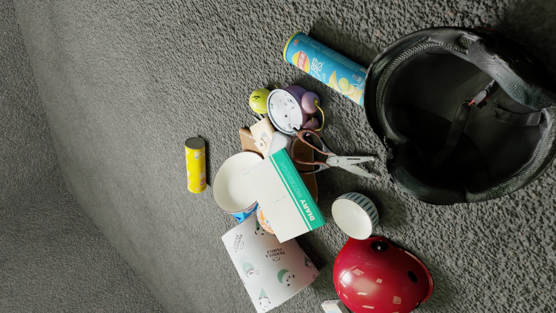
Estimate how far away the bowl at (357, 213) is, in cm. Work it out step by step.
Endpoints: (332, 215), (378, 215)
Real size ≈ 11.2 cm
Apparent size = 378 - 332 = 46 px
Focal length ≈ 400 px
Depth = focal length * real size / apparent size = 400 * 11.2 / 46 = 97.4 cm
